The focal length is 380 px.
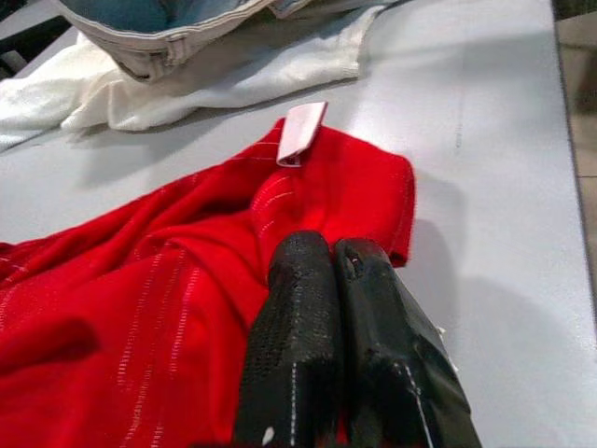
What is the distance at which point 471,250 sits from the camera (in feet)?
0.45

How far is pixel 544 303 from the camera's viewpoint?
0.12 metres

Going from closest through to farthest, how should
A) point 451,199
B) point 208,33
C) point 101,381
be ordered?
point 101,381 < point 451,199 < point 208,33

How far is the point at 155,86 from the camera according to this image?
0.28 metres

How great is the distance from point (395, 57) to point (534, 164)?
4.60 inches

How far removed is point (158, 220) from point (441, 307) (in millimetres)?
123

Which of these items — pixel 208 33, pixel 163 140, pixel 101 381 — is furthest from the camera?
pixel 163 140

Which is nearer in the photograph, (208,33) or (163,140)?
(208,33)

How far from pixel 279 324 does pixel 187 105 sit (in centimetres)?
22.9

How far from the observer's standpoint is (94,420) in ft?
0.37

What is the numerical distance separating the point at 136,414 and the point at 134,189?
0.17 metres

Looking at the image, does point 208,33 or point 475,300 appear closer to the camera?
point 475,300

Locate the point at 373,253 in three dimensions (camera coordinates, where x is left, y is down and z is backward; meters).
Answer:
(-0.016, 0.005, -0.079)

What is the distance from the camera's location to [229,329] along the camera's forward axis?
0.12m

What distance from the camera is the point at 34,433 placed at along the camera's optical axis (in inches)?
4.61

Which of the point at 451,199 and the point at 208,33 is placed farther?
the point at 208,33

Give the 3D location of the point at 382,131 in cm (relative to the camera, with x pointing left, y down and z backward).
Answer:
(-4.4, -5.0, -19.2)

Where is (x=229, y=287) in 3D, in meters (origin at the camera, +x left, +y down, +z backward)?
(0.022, 0.019, -0.121)

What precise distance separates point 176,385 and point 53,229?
0.637 ft

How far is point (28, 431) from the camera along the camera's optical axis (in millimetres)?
117

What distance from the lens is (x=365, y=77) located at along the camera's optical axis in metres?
0.23

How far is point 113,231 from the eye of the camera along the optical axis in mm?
185

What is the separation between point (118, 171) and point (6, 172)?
16.2 cm
